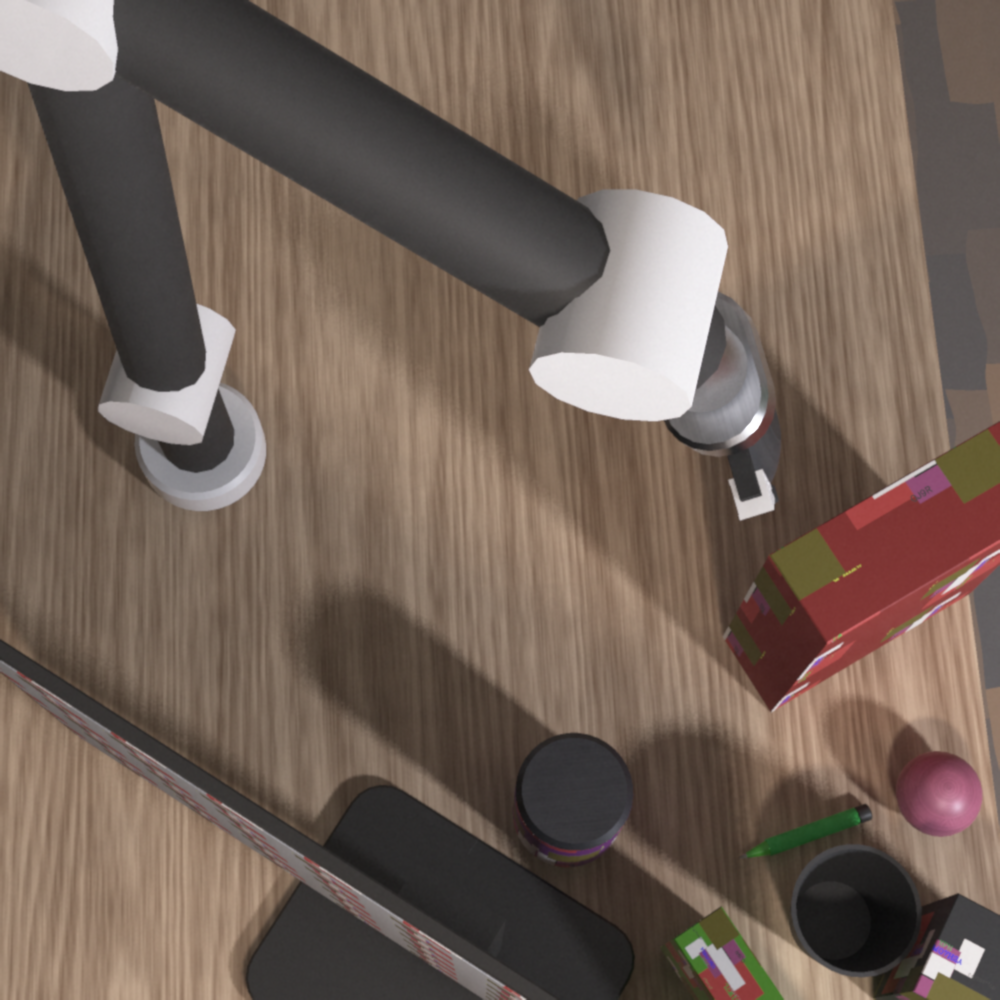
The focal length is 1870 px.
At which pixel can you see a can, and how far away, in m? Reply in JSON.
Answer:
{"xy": [571, 799], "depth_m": 1.170}

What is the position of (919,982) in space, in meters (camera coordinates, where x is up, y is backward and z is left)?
(-0.290, -1.127, -0.252)

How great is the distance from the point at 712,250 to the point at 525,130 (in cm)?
68.3

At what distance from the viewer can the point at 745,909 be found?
4.134 ft

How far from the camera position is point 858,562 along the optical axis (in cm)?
110.1

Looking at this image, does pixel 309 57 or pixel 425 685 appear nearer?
pixel 309 57

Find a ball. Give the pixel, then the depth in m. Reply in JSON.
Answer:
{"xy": [939, 793], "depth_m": 1.228}

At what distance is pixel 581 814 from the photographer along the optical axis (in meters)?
1.168

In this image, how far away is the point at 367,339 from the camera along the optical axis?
1.376 m

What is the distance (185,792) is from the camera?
3.246 feet

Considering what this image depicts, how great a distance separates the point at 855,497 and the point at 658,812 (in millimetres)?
269

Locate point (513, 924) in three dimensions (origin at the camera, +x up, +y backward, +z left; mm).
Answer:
(-282, -1246, -9)

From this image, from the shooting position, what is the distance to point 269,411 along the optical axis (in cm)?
135.9

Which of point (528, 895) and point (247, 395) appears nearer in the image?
point (528, 895)

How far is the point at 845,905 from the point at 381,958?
312mm

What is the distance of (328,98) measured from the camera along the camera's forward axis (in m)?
0.732

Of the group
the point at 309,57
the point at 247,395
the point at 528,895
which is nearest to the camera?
the point at 309,57

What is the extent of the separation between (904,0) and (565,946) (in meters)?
1.622

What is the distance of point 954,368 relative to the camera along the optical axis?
2.313 metres
